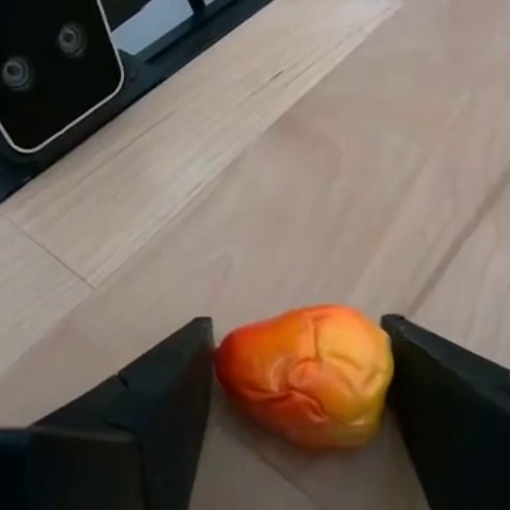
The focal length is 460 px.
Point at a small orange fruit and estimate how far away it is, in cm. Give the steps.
Location: (306, 375)
Edges: (217, 377), (392, 377)
Size in the image = 392 - 217 = 175 px
True size ≈ 3.5 cm
Depth = focal length · true size / size in the image = 460 · 3.5 / 175 = 9.2 cm
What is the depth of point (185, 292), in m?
0.118
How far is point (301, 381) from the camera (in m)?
0.086
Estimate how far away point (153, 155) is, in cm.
14.3
